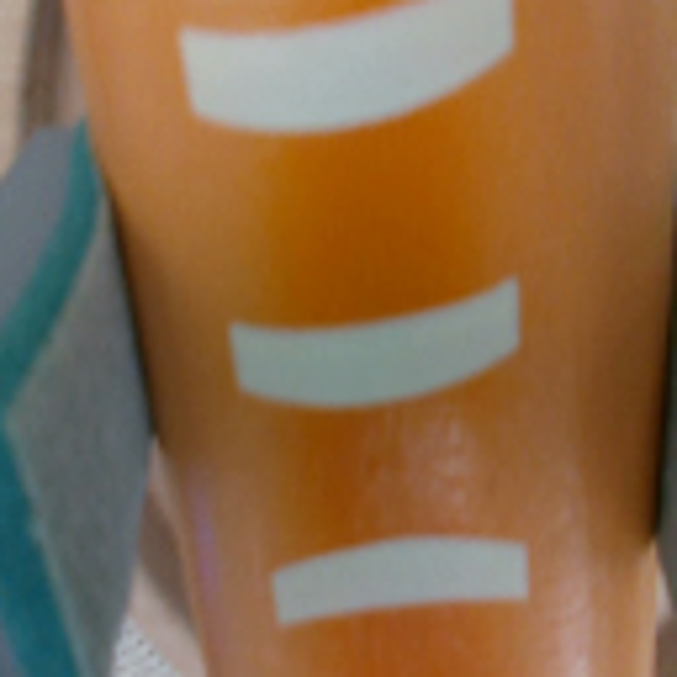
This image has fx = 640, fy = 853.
| sensor-to-loaf @ (x=372, y=346) distance (m) | 0.056 |
| sensor-to-point at (x=341, y=134) distance (m) | 0.051 |
| depth reading for the point at (x=425, y=473) (m) | 0.061 |
| the point at (x=362, y=362) camera range (m) | 0.057 |
| range the point at (x=341, y=134) to the point at (x=378, y=494) (m) | 0.026 |
| depth to the point at (x=378, y=494) (m) | 0.062 |
